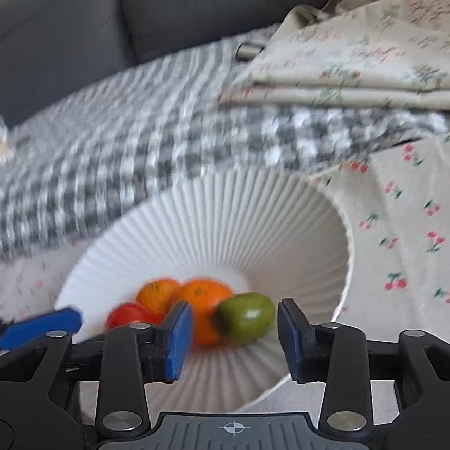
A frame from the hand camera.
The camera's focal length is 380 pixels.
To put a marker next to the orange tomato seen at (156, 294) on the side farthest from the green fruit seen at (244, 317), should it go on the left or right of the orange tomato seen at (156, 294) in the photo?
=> left
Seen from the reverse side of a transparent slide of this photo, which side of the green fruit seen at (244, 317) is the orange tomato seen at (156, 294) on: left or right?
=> right
